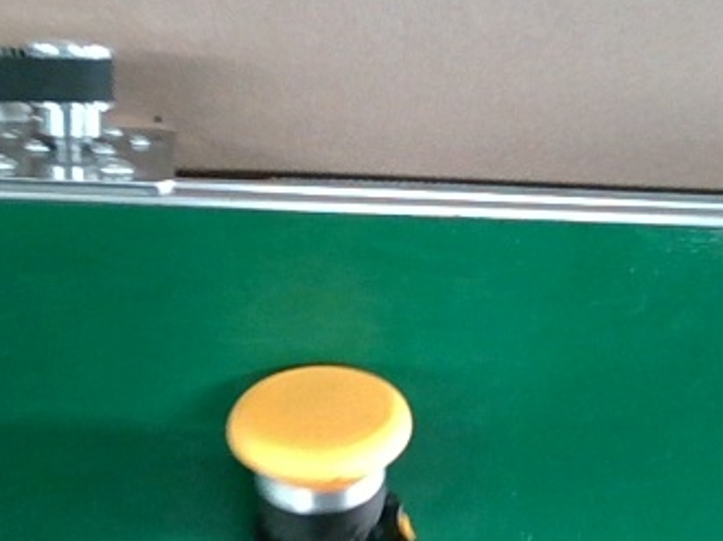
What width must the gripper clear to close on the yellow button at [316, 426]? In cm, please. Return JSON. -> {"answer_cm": 3.9}
